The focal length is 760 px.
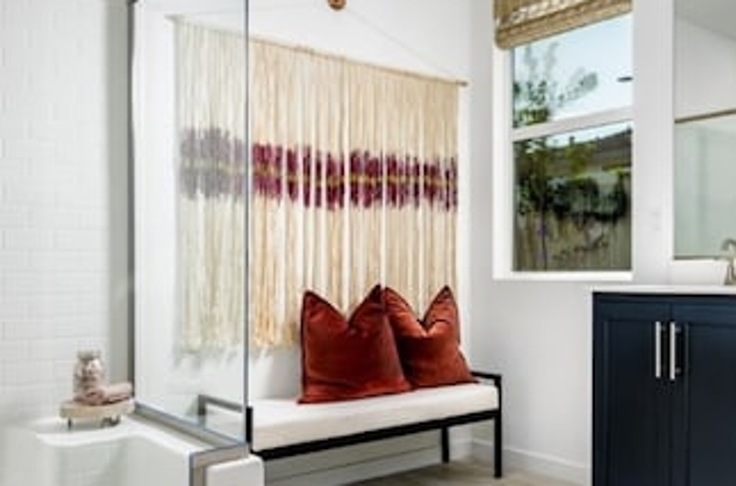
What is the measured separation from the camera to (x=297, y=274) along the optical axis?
3.58 meters

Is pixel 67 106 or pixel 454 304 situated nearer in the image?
pixel 67 106

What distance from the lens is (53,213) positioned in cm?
257

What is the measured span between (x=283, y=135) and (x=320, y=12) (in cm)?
67

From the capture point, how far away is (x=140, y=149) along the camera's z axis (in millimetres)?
2718

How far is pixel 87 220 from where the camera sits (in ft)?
8.73

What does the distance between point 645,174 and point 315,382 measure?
1717mm

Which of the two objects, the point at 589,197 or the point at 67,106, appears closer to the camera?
the point at 67,106

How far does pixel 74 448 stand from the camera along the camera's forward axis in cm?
256

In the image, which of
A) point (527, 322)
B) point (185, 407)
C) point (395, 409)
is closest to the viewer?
point (185, 407)

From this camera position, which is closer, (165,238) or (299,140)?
(165,238)

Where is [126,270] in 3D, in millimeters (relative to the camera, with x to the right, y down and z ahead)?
(-781, 90, 2697)

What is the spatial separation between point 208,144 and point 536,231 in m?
1.91

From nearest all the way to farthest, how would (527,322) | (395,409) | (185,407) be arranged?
1. (185,407)
2. (395,409)
3. (527,322)

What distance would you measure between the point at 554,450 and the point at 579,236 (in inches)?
42.0

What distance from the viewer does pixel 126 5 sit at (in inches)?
113

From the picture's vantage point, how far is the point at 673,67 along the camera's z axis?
123 inches

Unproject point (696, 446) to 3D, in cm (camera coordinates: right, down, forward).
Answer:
(112, 70, 247)

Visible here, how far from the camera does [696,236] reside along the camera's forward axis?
3.01 m

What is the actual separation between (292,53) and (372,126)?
20.5 inches

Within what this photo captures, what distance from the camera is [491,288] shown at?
4060 mm

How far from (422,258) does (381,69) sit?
986 mm

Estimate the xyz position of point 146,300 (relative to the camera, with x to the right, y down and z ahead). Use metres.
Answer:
(-0.72, 0.19, 2.72)
